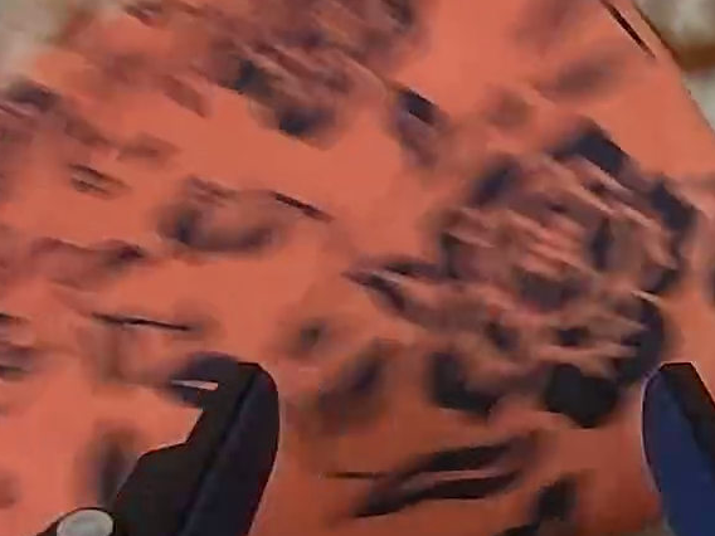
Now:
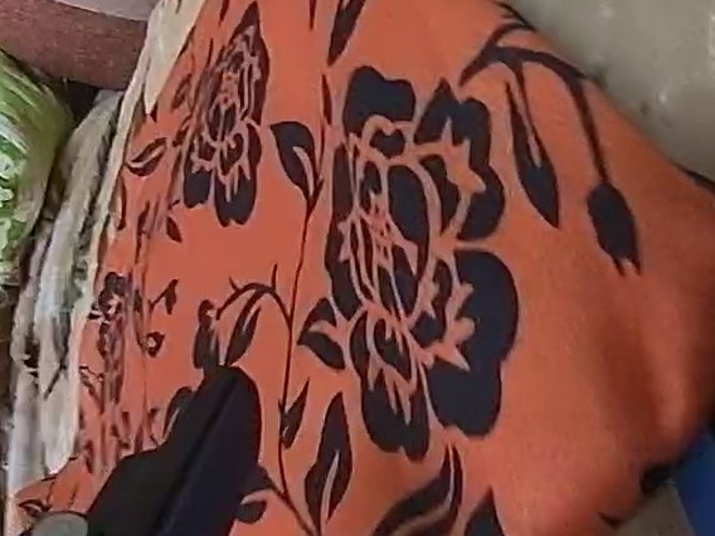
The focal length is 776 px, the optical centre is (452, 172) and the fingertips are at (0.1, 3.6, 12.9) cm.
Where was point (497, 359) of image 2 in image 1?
[637, 381]
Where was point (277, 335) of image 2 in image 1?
[310, 255]
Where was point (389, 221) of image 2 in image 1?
[566, 242]
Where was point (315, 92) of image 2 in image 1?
[481, 94]
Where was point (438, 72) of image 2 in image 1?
[661, 166]
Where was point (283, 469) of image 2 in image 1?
[283, 378]
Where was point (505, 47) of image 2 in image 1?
out of view
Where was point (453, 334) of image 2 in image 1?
[603, 349]
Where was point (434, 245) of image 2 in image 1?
[608, 283]
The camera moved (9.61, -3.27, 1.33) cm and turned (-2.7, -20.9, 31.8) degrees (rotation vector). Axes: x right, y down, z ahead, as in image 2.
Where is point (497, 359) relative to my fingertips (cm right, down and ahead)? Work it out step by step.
Same point in image 1: (637, 381)
Lens distortion: small
Corrected for the turn = (637, 381) rotated by (2.7, 20.9, -31.8) degrees = (1059, 141)
Parallax in x = 1059 - 497 = 562 px
Pixels from centre = 1059 - 452 = 607 px
Depth = (focal length * move right - pixels from centre * move ahead) / parallax = (776 * 9.61 - 607 * 1.33) / 562 = (7457.36 - 807.31) / 562 = 6650.05 / 562 = 11.8 cm
Right of the camera = (x - centre x) * depth / focal length = (497 - 452) * 11.8 / 776 = 0.7 cm
Down from the camera = (y - centre y) * depth / focal length = (359 - 172) * 11.8 / 776 = 2.8 cm
Offset = (right, down, depth) - fingertips = (0.7, 2.8, 11.8) - (0.1, 3.6, 12.9) = (0.6, -0.8, -1.1) cm
Between the fingers? maybe
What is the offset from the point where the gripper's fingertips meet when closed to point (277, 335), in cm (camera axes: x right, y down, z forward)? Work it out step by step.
Same point in image 1: (310, 255)
Lens distortion: small
Corrected for the turn = (310, 255) rotated by (2.7, 20.9, -31.8) degrees = (638, 205)
Parallax in x = 638 - 277 = 361 px
Pixels from centre = 638 - 452 = 186 px
Depth = (focal length * move right - pixels from centre * move ahead) / parallax = (776 * 9.61 - 186 * 1.33) / 361 = (7457.36 - 247.38) / 361 = 7209.98 / 361 = 20.0 cm
Right of the camera ≈ -4.7 cm
Down from the camera ≈ 4.3 cm
Offset = (right, down, depth) - fingertips = (-4.7, 4.3, 20.0) - (0.1, 3.6, 12.9) = (-4.8, 0.7, 7.1) cm
Between the fingers? no
